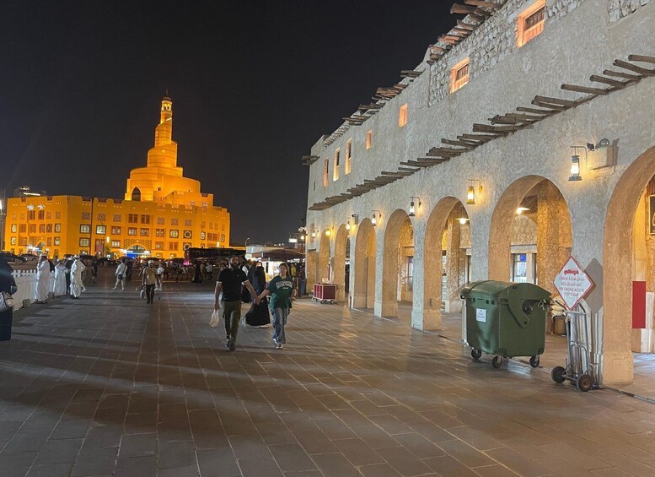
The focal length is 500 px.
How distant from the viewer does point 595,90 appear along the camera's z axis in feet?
24.2

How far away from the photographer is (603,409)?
6094mm

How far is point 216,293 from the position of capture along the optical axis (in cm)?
970

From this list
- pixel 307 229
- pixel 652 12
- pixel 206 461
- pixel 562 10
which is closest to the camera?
pixel 206 461

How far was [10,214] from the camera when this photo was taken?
76.8m

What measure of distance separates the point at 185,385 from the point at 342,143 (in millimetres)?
15637

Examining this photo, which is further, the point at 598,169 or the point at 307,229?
the point at 307,229

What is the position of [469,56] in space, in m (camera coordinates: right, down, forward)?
(3.26, -4.14, 11.48)

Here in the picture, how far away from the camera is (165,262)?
54.6 m

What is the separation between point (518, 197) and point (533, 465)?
21.9ft

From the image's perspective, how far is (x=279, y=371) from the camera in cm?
763

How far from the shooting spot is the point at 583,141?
25.6 feet

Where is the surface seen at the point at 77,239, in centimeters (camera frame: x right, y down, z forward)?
(-3671, 12, 7388)

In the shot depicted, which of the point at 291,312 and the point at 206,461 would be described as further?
the point at 291,312

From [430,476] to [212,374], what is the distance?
4196 millimetres

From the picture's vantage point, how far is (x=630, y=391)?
22.6 ft

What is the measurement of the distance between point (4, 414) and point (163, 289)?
23.1 meters

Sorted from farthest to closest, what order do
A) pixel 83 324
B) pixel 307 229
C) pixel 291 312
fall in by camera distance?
1. pixel 307 229
2. pixel 291 312
3. pixel 83 324

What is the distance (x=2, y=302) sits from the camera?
9.10 metres

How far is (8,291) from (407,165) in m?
9.85

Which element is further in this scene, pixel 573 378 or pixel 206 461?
pixel 573 378

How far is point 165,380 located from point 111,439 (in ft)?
7.57

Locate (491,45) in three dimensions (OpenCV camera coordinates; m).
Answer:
(3.49, -4.12, 10.73)
